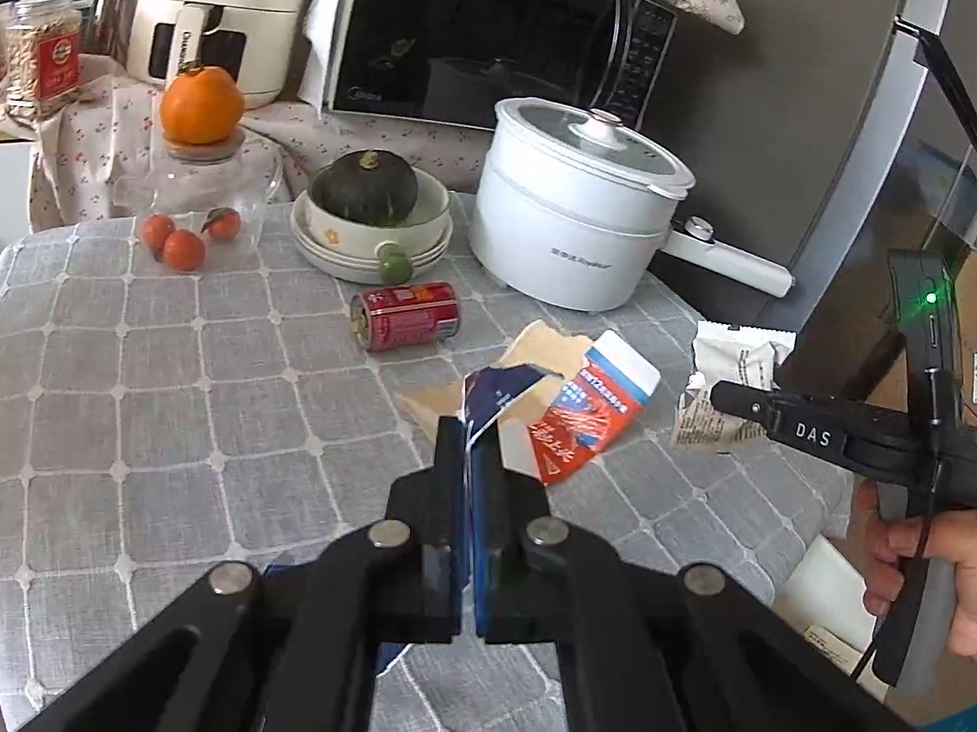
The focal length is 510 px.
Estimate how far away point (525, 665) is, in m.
0.235
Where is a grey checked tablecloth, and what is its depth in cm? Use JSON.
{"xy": [160, 414], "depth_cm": 30.3}
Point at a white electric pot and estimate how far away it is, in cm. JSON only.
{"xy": [571, 208], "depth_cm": 46.9}
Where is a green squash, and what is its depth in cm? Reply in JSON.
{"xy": [365, 192], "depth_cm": 46.6}
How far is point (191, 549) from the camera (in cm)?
23.5
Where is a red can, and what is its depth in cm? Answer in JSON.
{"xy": [407, 317], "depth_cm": 41.1}
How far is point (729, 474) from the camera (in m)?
0.402
